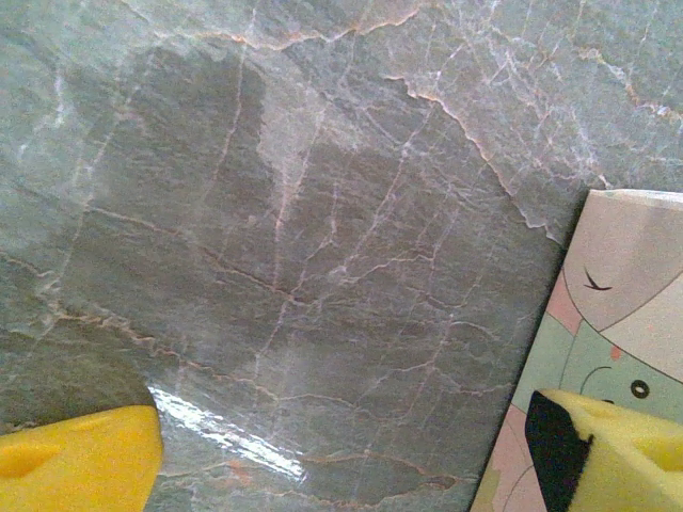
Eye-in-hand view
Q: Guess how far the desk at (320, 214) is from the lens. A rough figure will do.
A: 9cm
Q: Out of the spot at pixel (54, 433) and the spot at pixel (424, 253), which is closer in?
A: the spot at pixel (54, 433)
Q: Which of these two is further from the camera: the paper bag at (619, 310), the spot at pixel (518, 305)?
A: the spot at pixel (518, 305)
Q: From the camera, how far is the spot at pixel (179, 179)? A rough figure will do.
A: 8cm
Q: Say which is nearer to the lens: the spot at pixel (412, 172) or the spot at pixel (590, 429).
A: the spot at pixel (590, 429)
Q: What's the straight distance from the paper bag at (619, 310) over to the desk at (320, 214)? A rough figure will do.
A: 7cm
